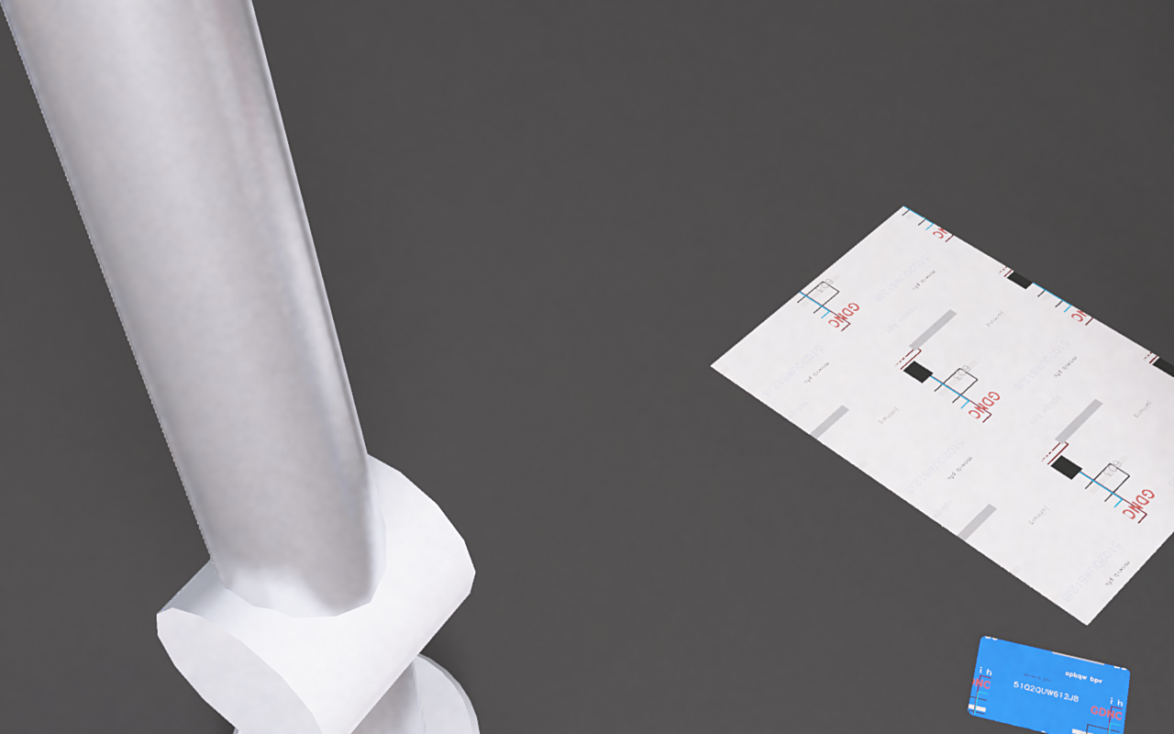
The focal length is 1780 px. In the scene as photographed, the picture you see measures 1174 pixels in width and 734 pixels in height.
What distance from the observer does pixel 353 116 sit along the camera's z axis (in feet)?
4.48

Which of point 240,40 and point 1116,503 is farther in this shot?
point 1116,503

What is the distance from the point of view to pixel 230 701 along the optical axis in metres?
0.86

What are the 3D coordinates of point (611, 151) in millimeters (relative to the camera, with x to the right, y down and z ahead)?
(18, -161, 1334)

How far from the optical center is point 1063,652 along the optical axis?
1041 millimetres

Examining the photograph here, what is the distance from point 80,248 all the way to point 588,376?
38.7cm

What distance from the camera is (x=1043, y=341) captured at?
1.20 meters

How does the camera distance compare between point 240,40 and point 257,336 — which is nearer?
point 240,40

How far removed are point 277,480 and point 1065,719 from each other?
0.51 m

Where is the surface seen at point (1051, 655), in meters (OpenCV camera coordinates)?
(0.271, 0.168, 1.039)

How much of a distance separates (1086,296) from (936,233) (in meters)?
0.11

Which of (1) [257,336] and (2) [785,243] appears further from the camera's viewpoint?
(2) [785,243]

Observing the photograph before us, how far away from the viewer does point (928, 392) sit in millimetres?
1173

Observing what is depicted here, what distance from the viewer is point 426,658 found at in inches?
39.79

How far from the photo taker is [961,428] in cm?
115.2

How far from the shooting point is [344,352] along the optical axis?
120.8 cm

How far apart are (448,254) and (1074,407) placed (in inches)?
17.42
